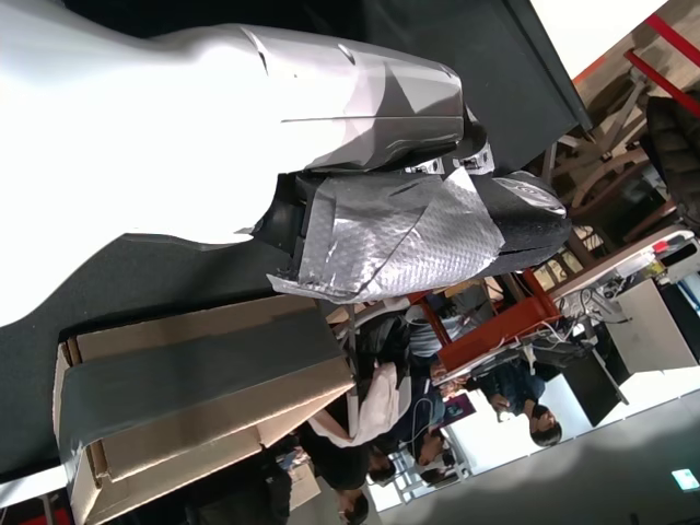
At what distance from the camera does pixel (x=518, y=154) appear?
1.3 feet

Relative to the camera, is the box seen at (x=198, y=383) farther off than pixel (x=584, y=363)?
nope

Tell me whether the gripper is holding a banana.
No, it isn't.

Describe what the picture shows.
A tilted view shows a white and grey robot gripper with silver tape on it, a cardboard box with a dark strip on a black surface, and several people in a cluttered room behind.

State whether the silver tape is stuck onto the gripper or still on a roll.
Stuck onto the gripper

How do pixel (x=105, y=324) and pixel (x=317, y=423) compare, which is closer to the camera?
pixel (x=105, y=324)

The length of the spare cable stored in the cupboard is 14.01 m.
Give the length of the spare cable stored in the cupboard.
14.01 m

